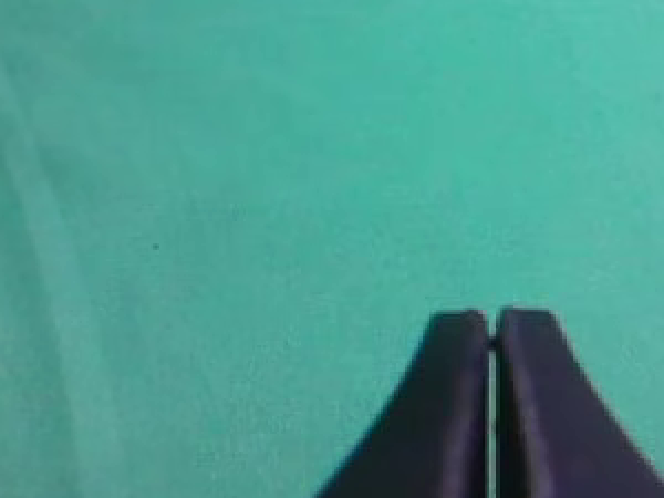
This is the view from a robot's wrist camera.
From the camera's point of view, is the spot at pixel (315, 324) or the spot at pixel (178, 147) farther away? spot at pixel (178, 147)
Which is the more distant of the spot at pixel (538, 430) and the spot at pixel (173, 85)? spot at pixel (173, 85)
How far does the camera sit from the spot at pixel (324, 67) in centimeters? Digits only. 35.3
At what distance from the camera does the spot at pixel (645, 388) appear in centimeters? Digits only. 25.7
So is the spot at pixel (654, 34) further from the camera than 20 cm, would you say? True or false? True.
